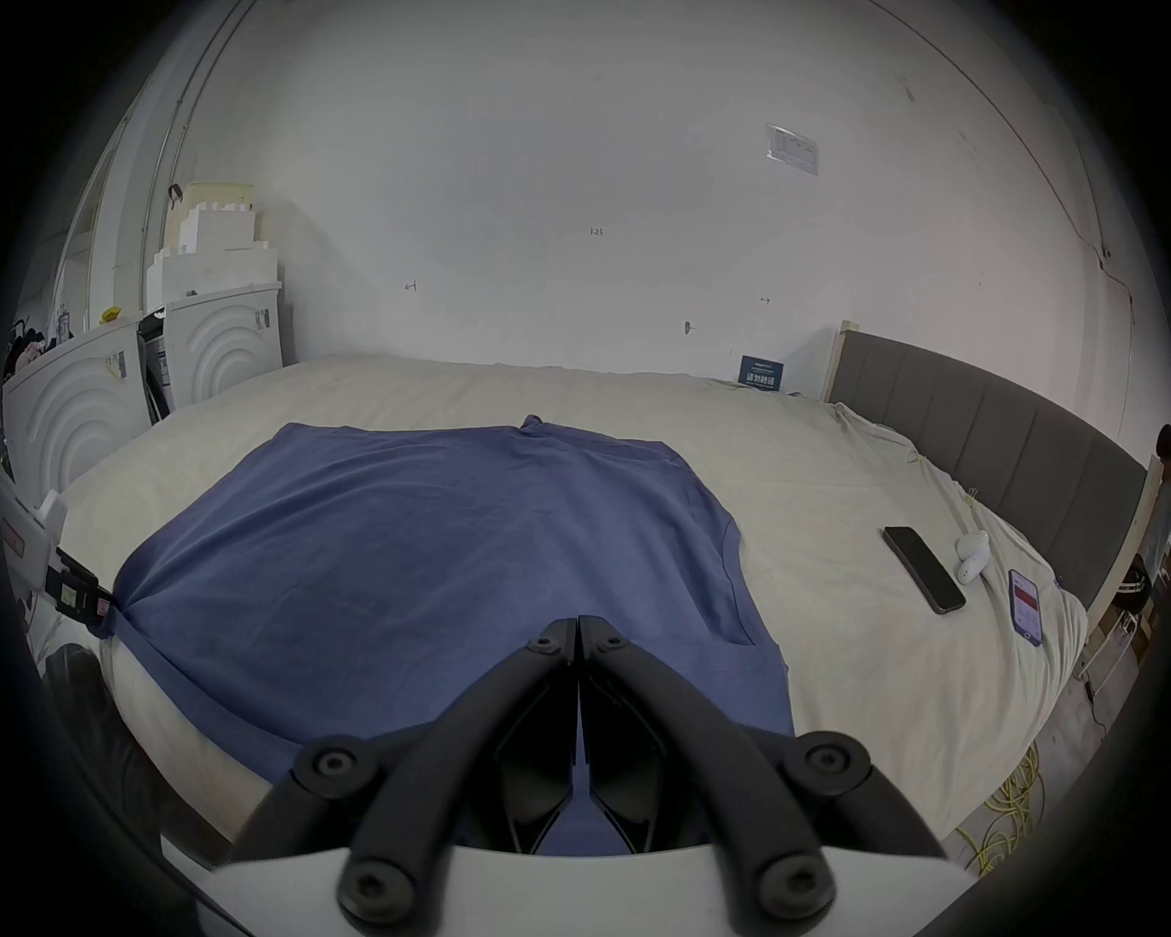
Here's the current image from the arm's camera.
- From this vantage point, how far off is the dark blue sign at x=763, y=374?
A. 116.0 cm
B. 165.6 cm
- A
